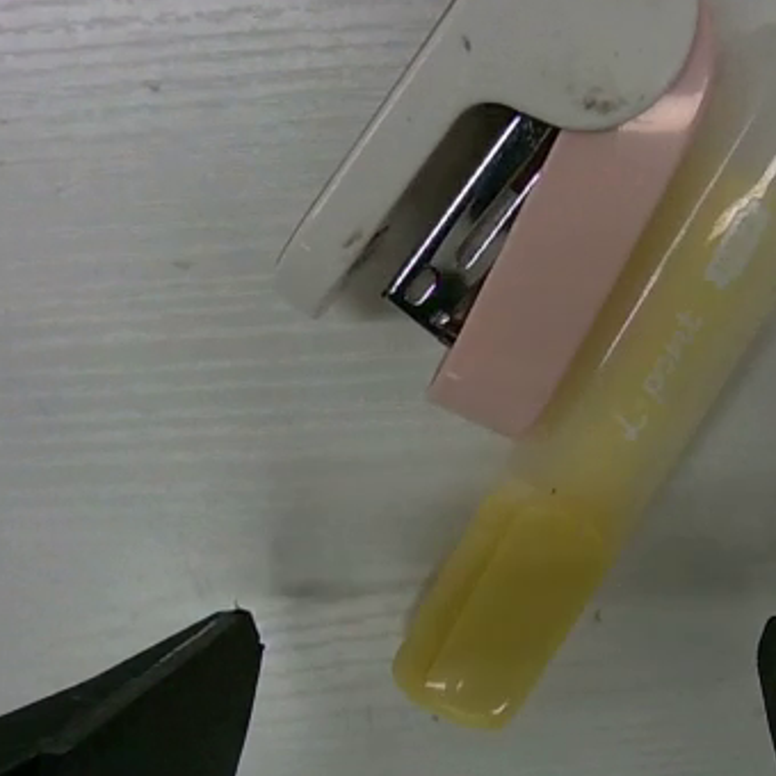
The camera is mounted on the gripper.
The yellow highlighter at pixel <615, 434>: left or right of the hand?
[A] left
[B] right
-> B
